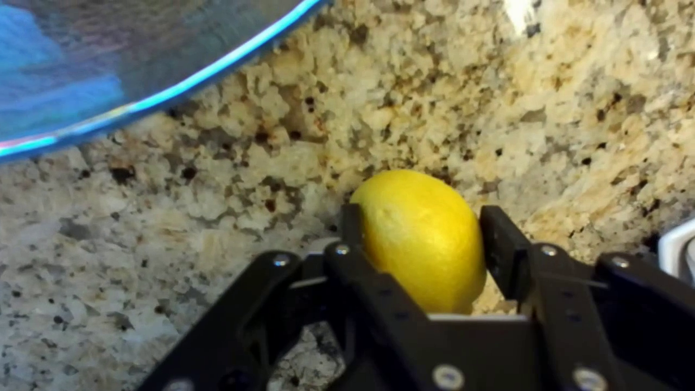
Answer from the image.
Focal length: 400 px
**From where this photo was taken, how far away is the point at <33, 316>? A rough figure will do. Spell it out.**
Twenty centimetres

**Where along the depth axis is the yellow lemon at pixel <429, 254>, counting from the camera? A rough figure will do. Spell it out.**
Fifteen centimetres

**Could you estimate how far the point at <243, 206> is from the camera? A rough figure will do. Spell it out.**
Nineteen centimetres

**Say which is more distant from the camera: the point at <82, 325> or the point at <397, 308>.**
The point at <82, 325>

**between the point at <128, 127> and the point at <160, 339> which is further from camera**
The point at <160, 339>

**Let me check the distance from the yellow lemon at pixel <429, 254> to the point at <160, 339>. A rough figure will do. Spell it out.**
Fifteen centimetres

**Could you estimate how far the point at <254, 228> is from the camera? A rough figure will do. Spell it out.**
Twenty centimetres

